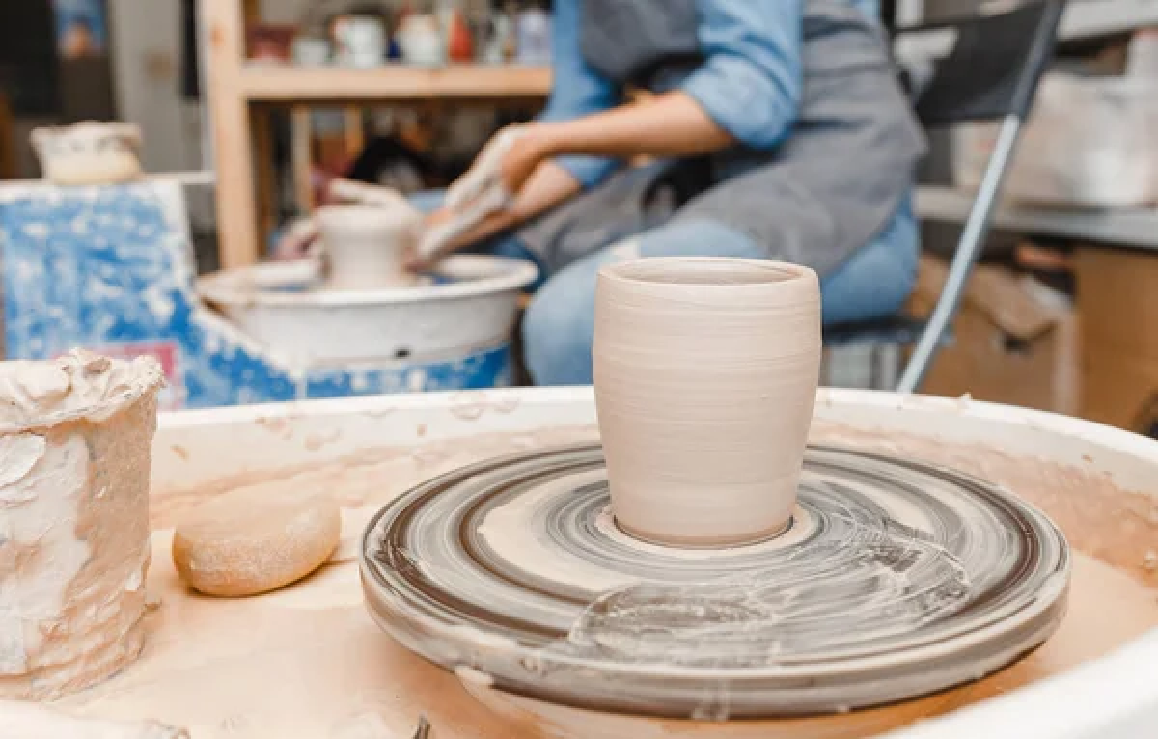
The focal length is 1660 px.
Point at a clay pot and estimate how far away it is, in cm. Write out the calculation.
Position in the image: (705, 394)
Edge pixels: (699, 545), (711, 259)
Apparent span = sqrt((711 - 699)^2 + (545 - 259)^2) = 286 px
Physical span: about 12.1 cm
Depth = focal length * physical span / apparent span = 1660 * 12.1 / 286 = 70.2 cm
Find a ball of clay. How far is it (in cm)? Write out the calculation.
Position in the image: (255, 541)
Edge pixels: (174, 560), (340, 520)
Apparent span = sqrt((340 - 174)^2 + (560 - 520)^2) = 171 px
Physical span: about 7.9 cm
Depth = focal length * physical span / apparent span = 1660 * 7.9 / 171 = 76.7 cm
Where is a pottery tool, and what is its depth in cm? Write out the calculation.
Position in the image: (715, 612)
Edge pixels: (367, 583), (1062, 595)
Apparent span = sqrt((1062 - 367)^2 + (595 - 583)^2) = 695 px
Physical span: about 27.5 cm
Depth = focal length * physical span / apparent span = 1660 * 27.5 / 695 = 65.7 cm
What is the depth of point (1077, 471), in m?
0.82
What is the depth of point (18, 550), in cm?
65.0
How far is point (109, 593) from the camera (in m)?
0.68
